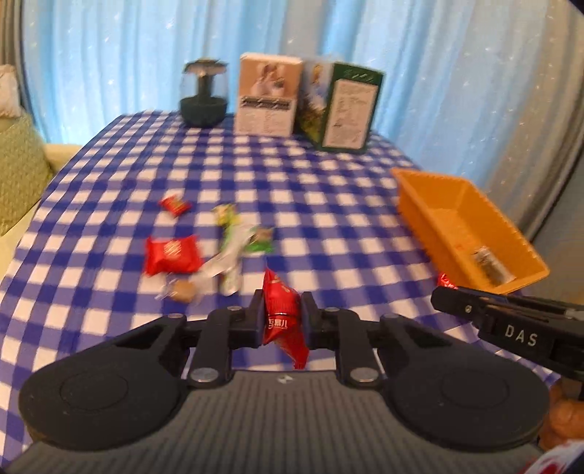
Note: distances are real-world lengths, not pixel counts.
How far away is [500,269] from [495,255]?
0.07 m

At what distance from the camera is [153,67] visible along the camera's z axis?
0.77 m

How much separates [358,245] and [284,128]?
1.215 ft

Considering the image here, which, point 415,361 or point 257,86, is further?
point 257,86

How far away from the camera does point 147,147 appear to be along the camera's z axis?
49.8 cm

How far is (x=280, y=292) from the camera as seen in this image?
0.15m

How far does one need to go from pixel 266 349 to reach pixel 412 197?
29.2 cm

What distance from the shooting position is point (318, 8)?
0.57 metres

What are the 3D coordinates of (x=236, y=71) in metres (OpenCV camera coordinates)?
(-0.152, -0.505, 0.751)

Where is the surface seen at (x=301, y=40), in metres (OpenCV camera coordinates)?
(0.049, -0.542, 0.637)

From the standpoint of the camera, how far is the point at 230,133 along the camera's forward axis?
59.8 cm

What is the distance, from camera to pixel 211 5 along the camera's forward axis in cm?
61.6

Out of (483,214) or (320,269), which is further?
(483,214)

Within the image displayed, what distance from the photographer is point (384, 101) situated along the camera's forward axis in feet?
2.63

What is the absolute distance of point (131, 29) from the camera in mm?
655

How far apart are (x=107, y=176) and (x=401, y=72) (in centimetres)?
91.8

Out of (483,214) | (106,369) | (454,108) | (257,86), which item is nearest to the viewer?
(106,369)

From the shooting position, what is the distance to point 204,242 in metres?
0.33

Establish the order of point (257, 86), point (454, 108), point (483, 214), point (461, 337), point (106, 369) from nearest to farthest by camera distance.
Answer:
point (106, 369)
point (461, 337)
point (483, 214)
point (257, 86)
point (454, 108)

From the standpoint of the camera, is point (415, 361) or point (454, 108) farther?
point (454, 108)

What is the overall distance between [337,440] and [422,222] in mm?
381

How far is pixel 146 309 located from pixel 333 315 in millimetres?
218

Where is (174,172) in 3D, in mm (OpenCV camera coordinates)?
(-189, -100, 435)
